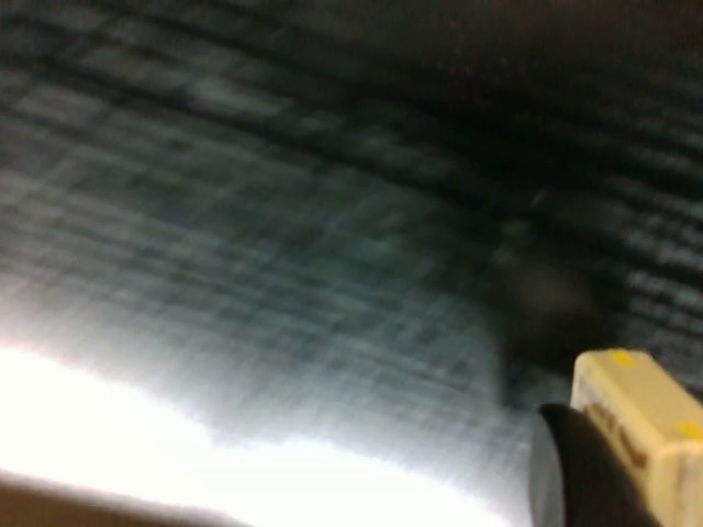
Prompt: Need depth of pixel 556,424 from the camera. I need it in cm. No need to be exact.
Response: I'd say 11 centimetres.

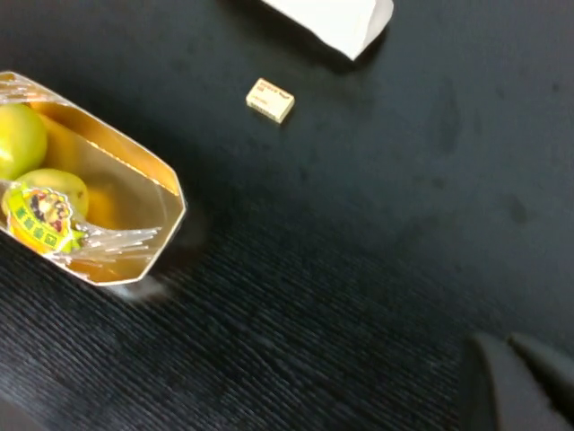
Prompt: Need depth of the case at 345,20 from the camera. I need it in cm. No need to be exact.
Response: I'd say 41 centimetres.

